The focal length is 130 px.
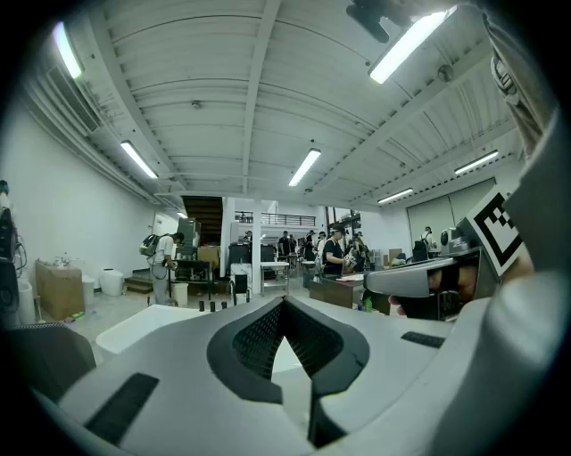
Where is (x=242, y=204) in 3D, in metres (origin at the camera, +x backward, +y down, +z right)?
(-5.832, -1.072, -1.971)

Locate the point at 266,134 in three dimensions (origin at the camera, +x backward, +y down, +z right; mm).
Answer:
(-1880, -1485, -316)

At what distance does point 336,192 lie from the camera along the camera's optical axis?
4.085 metres

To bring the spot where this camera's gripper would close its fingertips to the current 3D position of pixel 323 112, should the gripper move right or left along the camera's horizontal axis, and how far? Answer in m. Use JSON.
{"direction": "right", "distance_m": 0.493}

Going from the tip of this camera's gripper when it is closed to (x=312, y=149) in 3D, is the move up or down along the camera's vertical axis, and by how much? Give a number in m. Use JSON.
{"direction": "up", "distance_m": 1.263}

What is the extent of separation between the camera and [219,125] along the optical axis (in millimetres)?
1592

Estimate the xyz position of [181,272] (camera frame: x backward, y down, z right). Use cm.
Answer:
(-283.7, 114.2, -265.9)

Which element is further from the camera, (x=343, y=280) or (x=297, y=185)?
(x=297, y=185)

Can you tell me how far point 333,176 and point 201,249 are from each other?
365.6 centimetres

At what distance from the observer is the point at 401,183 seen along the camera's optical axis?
2.975m

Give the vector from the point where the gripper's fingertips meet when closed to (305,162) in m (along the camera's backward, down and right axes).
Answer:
(-2.006, -1.157, 0.315)

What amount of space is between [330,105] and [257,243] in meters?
3.232

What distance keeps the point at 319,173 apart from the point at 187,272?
412.9 centimetres

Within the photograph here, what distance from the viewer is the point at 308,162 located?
211.7cm

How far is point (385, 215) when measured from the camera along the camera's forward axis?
16.318 feet

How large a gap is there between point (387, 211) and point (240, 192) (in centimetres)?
571.0

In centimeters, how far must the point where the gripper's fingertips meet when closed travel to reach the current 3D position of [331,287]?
153.9

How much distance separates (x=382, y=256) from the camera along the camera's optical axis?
5114 millimetres

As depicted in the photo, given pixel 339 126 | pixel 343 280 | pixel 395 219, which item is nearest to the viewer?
pixel 343 280

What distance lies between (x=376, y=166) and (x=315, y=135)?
1698mm

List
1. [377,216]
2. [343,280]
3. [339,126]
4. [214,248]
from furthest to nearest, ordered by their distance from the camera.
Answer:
1. [377,216]
2. [214,248]
3. [339,126]
4. [343,280]

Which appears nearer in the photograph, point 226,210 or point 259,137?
point 259,137

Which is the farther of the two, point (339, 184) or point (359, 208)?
point (359, 208)

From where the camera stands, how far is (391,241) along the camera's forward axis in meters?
4.804

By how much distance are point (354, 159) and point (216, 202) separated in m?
3.949

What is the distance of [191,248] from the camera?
317.9 centimetres

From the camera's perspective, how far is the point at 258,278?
3329 mm
